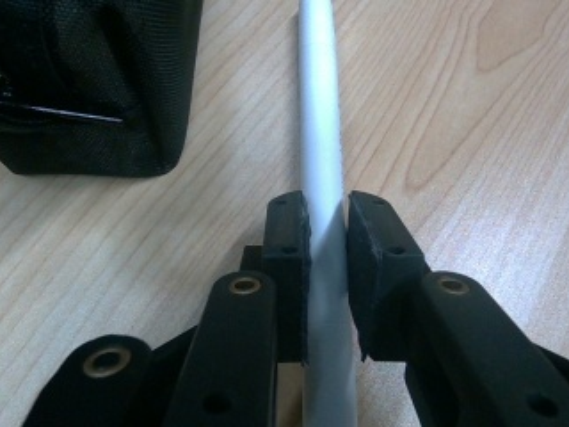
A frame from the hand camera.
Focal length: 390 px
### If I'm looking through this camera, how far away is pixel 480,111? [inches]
Its depth is about 5.3 inches.

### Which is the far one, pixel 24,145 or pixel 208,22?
Pixel 208,22 sits farther back.

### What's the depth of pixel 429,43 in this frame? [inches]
I'd estimate 5.7 inches.

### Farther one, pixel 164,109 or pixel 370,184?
That's pixel 370,184.

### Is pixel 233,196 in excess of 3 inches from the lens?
Yes.

